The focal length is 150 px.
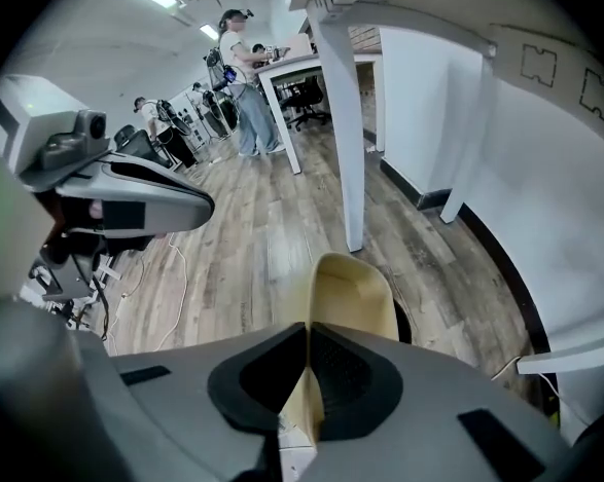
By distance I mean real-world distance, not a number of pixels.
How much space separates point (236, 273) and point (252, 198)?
24.46 inches

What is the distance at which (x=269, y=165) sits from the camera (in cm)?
143.9

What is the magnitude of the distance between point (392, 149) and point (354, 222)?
62.6 centimetres

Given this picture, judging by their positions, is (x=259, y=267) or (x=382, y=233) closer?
(x=382, y=233)

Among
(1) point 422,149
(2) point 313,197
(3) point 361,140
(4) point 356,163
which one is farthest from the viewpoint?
(2) point 313,197

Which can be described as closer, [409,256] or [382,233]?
[409,256]

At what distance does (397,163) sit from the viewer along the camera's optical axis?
29.28 inches

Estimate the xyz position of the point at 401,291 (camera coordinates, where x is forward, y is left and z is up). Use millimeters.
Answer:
(491, -364, -183)

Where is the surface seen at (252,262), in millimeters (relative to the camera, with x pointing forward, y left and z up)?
(757, 248, -107)

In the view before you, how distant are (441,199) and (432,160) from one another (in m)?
0.26

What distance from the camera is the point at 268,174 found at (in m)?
1.32

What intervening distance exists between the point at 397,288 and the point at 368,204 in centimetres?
47.2

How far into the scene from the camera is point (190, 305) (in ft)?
2.28

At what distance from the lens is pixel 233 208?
113.2 centimetres

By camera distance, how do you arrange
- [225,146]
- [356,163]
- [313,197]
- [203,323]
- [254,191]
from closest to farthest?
[356,163]
[203,323]
[313,197]
[254,191]
[225,146]

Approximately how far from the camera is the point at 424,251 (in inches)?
21.64

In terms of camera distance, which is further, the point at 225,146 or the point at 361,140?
the point at 225,146

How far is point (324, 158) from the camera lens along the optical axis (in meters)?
1.24

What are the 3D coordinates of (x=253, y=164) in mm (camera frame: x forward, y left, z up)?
(1584, 532, 836)

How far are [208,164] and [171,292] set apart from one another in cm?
231.6

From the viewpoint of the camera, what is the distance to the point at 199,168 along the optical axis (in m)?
2.40

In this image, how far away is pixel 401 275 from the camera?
52.4 cm

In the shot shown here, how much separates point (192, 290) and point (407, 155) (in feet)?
4.40
